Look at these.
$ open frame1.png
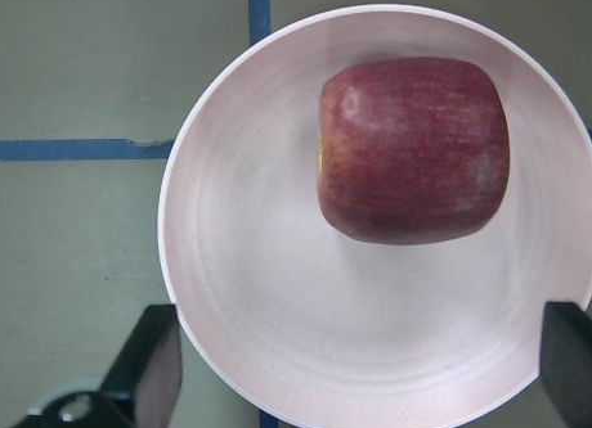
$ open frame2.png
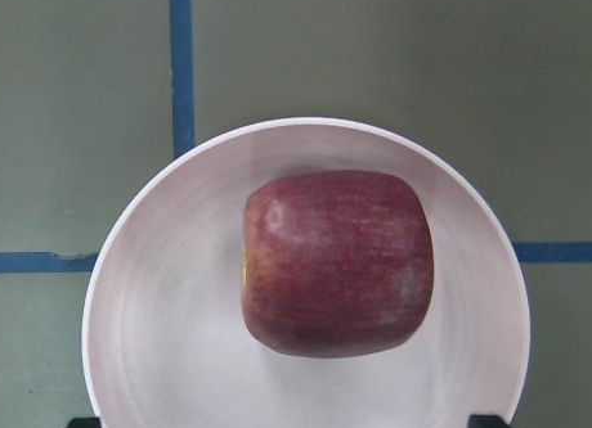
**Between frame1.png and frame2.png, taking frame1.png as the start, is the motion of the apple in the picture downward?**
Yes

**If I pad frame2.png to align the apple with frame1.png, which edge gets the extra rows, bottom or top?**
Bottom

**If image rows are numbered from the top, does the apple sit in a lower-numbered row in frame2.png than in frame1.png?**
No

